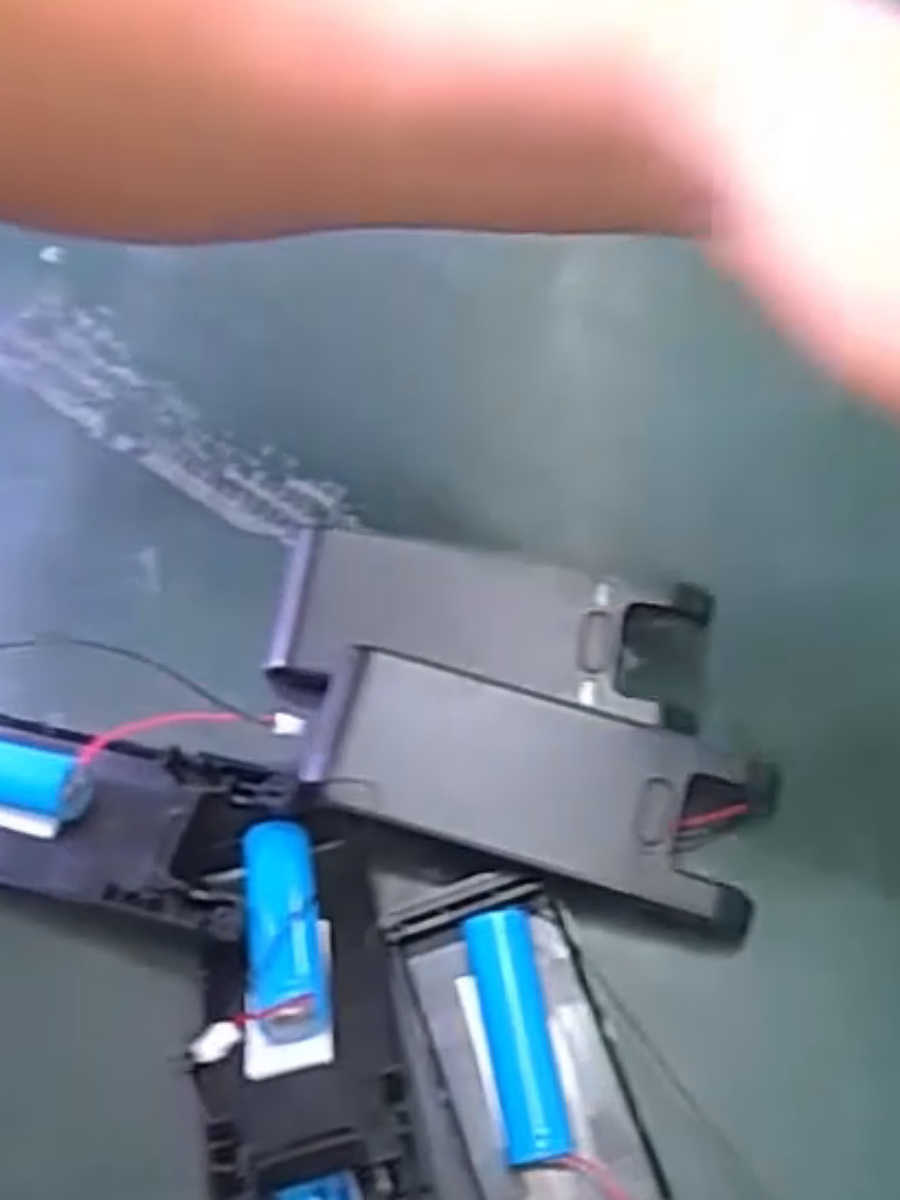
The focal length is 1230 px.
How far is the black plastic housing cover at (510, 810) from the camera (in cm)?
27.4
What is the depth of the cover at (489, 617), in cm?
29.3
